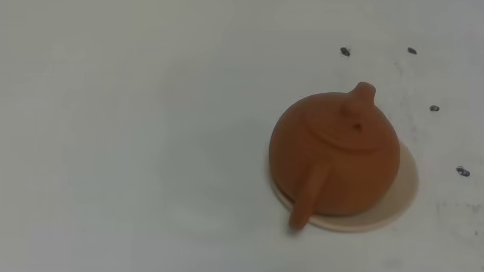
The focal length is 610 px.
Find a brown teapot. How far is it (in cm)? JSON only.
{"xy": [333, 144], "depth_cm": 38.3}
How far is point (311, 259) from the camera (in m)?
0.42
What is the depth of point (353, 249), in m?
0.42
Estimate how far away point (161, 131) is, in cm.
48.3
